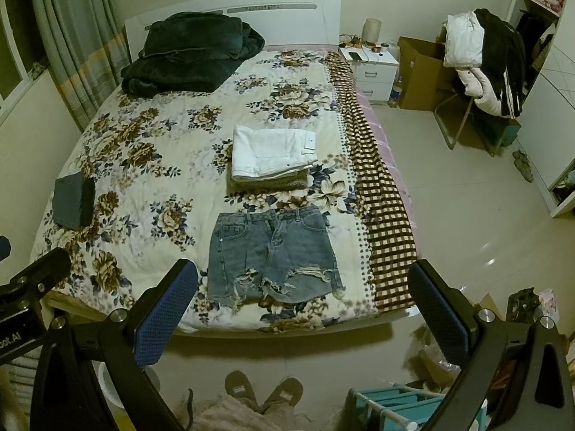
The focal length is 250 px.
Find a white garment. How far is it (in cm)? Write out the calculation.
Position in the image: (262, 153)
Opposite edges: (232, 152), (316, 156)
Apparent span = √((316 − 232)² + (156 − 152)²) = 84 px
Real span ≈ 31.8 cm
Depth = focal length × real span ÷ apparent span = 250 × 31.8 ÷ 84 = 94.6 cm
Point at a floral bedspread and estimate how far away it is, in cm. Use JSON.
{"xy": [157, 157], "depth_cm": 109.5}
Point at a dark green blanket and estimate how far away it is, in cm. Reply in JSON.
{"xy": [192, 52], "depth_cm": 141.6}
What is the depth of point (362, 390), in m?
0.887
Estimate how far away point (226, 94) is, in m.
1.410
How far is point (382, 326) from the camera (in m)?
1.134
